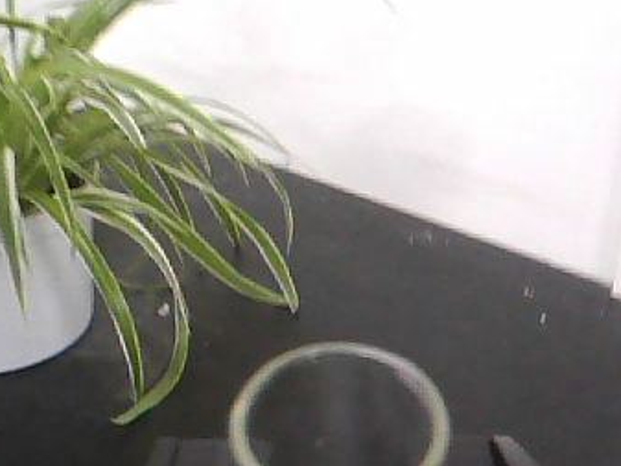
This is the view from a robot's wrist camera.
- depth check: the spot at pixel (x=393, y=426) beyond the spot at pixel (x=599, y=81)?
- No.
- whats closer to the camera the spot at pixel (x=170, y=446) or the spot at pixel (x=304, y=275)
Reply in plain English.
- The nearer one is the spot at pixel (x=170, y=446).
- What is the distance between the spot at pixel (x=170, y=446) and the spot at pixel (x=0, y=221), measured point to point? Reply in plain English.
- ~403 millimetres
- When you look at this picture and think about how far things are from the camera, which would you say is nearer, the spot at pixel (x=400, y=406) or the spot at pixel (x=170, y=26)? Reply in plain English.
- It looks like the spot at pixel (x=400, y=406) is nearer.
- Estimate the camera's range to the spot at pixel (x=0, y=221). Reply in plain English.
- The spot at pixel (x=0, y=221) sits about 485 millimetres away.
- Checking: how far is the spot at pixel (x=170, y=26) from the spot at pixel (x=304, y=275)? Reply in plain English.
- Around 391 millimetres, point to point.
